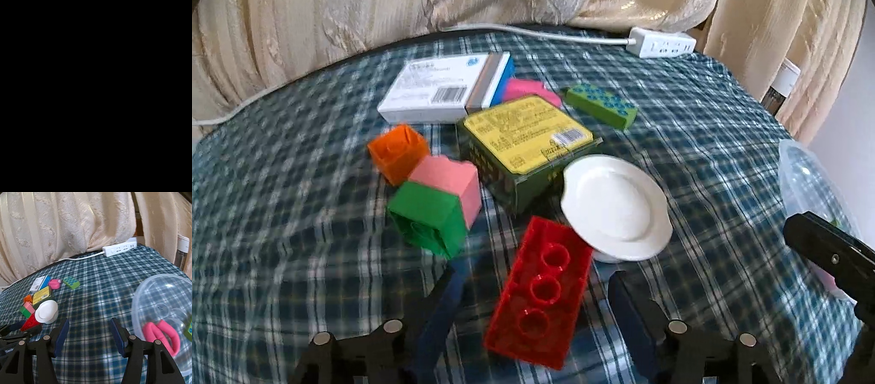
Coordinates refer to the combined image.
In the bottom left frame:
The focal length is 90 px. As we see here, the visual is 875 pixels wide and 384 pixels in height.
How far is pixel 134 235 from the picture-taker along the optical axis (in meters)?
0.452

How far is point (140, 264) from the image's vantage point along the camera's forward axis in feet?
0.961

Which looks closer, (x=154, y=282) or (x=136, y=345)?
(x=136, y=345)

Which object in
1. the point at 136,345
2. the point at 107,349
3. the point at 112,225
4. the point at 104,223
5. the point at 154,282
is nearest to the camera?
the point at 136,345

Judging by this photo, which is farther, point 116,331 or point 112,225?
point 112,225

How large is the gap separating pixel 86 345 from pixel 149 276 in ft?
0.791

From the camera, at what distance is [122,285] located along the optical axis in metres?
0.230

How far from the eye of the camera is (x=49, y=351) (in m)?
0.054

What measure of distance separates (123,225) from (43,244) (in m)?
0.412

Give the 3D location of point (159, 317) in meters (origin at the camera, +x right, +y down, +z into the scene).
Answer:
(0.128, 0.054, 0.141)

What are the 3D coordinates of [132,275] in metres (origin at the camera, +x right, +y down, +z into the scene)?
(0.106, -0.037, 0.252)

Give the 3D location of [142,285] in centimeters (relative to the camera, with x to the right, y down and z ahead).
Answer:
(9.6, -0.7, 17.2)

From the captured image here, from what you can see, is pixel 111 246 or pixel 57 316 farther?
pixel 111 246

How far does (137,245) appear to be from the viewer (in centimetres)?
46.9

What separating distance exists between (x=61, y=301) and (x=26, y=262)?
1.477 ft

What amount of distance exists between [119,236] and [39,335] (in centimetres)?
43.2

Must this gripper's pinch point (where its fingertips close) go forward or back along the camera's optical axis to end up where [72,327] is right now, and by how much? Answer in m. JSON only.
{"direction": "forward", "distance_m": 0.043}

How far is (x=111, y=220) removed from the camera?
333mm

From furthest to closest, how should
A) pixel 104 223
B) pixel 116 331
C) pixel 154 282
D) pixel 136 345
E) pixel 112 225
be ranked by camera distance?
pixel 104 223
pixel 112 225
pixel 154 282
pixel 116 331
pixel 136 345

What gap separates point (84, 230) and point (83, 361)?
45.2cm

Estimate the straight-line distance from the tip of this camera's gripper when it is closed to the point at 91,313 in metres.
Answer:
0.062

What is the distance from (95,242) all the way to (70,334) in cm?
42.6

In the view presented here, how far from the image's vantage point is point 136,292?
0.532 ft

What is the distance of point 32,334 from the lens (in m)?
0.132

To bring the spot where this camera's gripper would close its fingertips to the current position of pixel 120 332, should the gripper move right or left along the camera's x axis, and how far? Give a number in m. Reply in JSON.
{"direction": "right", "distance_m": 0.032}

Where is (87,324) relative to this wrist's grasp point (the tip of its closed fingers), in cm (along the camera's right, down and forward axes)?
(-1.0, 2.4, 4.3)

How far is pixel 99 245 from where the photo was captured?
397mm
